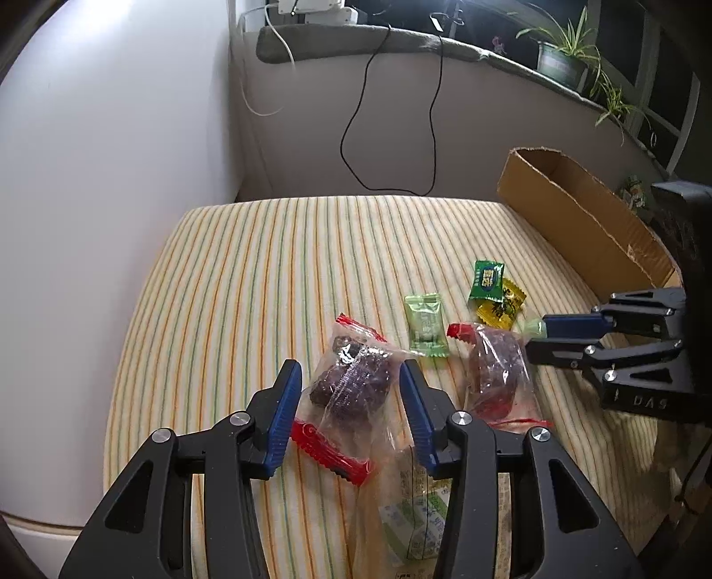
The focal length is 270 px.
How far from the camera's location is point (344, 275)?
0.191 metres

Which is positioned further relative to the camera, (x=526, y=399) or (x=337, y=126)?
(x=337, y=126)

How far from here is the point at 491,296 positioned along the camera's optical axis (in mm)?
177

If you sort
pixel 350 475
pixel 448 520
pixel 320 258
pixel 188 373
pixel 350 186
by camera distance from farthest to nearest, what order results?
pixel 350 186
pixel 320 258
pixel 188 373
pixel 350 475
pixel 448 520

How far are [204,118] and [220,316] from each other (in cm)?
31.3

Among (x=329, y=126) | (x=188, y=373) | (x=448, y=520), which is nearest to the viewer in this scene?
(x=448, y=520)

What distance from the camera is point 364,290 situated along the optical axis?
0.183 meters

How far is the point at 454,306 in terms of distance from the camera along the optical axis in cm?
18.0

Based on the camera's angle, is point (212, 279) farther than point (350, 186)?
No

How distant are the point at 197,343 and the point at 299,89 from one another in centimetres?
46.6

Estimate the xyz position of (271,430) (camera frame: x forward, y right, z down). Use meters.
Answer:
(0.071, -0.023, 0.040)

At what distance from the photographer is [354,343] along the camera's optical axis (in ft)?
0.467

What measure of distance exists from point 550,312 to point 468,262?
0.277 ft

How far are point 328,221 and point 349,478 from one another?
19.0 centimetres

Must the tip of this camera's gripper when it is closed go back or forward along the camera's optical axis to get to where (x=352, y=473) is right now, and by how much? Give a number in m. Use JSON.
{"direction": "back", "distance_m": 0.029}

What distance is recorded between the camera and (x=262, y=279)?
184mm

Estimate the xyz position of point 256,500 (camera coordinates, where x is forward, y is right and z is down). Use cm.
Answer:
(10.1, -4.6, 10.1)

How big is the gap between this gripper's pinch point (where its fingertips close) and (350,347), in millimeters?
12

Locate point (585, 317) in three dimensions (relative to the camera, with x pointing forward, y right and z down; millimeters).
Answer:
(137, 162, 15)

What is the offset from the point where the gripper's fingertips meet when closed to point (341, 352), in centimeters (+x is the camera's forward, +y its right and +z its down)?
(0.7, -0.5, -0.6)

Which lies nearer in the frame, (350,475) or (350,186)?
(350,475)

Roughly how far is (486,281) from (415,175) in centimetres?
44.8

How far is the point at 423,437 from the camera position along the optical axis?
2.90 inches

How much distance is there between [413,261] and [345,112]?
39.3cm

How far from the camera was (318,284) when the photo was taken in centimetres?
18.5

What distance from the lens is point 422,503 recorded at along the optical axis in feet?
0.262

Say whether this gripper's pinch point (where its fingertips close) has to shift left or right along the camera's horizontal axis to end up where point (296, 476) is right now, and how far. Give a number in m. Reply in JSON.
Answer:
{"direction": "left", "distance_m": 0.027}
